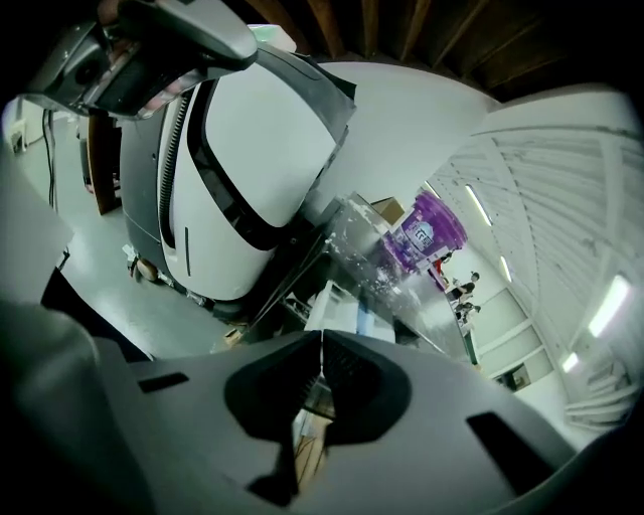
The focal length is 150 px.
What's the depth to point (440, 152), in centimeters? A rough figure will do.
104 centimeters or so.
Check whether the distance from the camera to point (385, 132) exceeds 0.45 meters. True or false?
true
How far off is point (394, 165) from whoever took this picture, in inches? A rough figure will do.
48 inches.
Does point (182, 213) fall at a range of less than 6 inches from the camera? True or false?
false
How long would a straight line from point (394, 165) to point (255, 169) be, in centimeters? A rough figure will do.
About 142 centimeters.
